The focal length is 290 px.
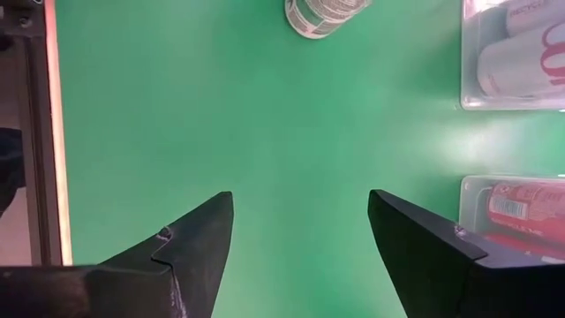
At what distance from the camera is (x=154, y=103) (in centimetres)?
24.1

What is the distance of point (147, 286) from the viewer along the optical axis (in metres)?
0.051

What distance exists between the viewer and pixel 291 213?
282 millimetres

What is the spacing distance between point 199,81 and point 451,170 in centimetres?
29.9

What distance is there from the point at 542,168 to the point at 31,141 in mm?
572

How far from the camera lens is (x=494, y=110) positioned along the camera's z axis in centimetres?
35.5

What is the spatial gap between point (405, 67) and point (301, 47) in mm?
123

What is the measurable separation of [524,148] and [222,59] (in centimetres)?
39.9

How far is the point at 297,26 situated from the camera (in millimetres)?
265

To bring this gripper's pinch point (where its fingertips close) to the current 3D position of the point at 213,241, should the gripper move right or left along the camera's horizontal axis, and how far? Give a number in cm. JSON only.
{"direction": "left", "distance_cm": 3.0}

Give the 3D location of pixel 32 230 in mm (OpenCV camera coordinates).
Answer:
(-187, 55, 215)

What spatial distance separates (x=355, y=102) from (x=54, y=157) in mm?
272

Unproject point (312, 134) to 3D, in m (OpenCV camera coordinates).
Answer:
(0.033, -0.024, 0.285)

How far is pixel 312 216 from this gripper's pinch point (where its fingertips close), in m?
0.185

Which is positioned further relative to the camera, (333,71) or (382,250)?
(333,71)

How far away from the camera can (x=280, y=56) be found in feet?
0.890

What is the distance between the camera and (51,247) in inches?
8.64

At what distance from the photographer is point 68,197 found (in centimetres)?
22.5

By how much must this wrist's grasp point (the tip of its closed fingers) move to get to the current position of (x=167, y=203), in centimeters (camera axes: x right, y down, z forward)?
(-10.7, 2.0, 13.8)

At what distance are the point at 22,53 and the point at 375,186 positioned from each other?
13.01 inches

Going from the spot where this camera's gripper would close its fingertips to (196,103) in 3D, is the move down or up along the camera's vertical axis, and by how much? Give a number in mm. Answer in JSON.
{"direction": "up", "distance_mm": 67}

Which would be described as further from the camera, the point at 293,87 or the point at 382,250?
the point at 293,87

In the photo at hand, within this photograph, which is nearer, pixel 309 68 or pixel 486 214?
pixel 309 68

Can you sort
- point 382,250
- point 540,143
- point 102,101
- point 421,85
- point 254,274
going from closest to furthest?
point 382,250 → point 102,101 → point 254,274 → point 421,85 → point 540,143

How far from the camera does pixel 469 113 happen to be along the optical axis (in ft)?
1.124

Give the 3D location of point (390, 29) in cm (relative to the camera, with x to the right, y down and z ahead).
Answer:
(11.9, -13.8, 30.5)

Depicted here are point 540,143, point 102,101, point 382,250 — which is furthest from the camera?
point 540,143
